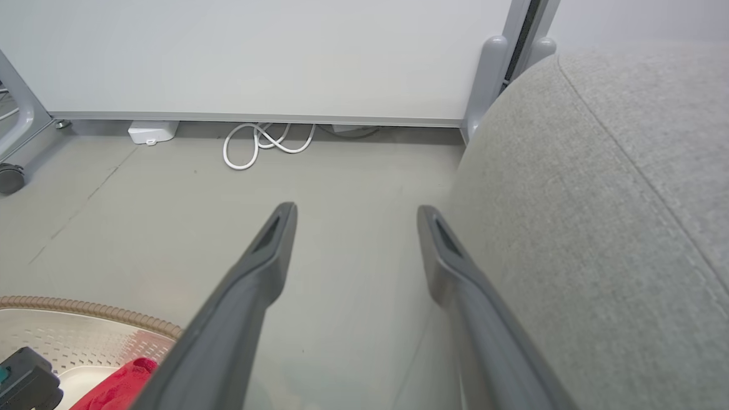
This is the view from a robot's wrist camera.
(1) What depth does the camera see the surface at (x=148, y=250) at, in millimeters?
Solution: About 498 mm.
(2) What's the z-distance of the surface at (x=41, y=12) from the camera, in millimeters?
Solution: About 478 mm.
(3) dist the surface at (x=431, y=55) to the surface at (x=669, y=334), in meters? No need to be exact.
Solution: About 0.52 m.
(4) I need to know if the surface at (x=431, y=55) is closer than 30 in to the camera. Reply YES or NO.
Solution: YES.
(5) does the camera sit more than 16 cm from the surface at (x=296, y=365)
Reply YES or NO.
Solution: YES.
